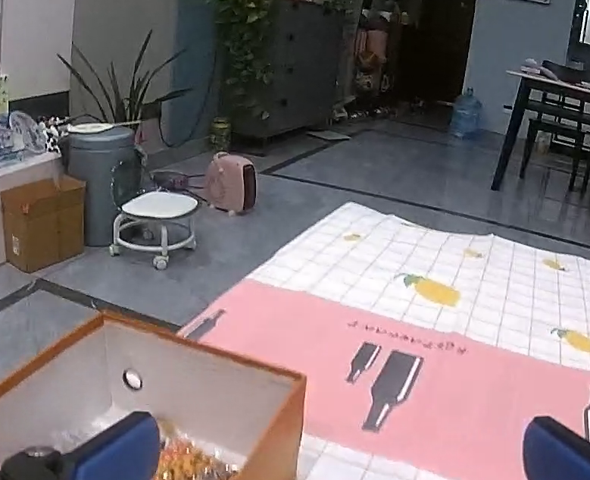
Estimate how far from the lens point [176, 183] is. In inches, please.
102.2

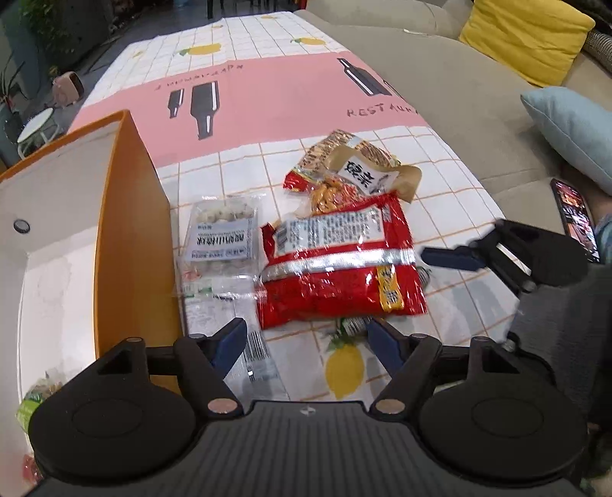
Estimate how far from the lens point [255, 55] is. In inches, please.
18.1

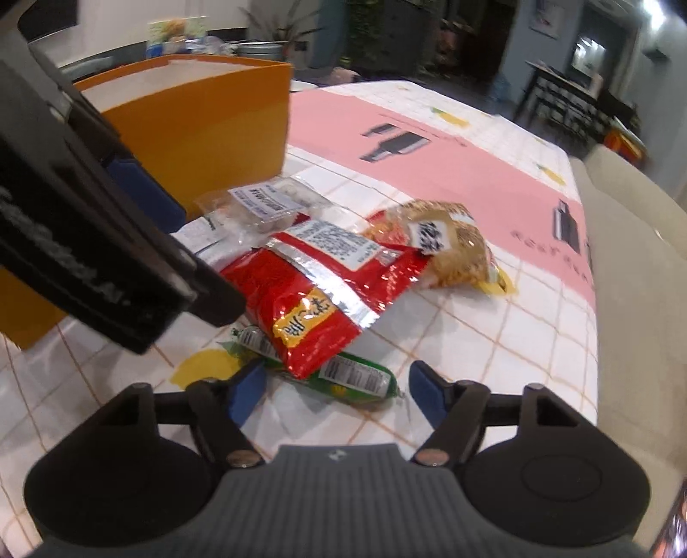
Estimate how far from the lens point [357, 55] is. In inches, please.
96.2

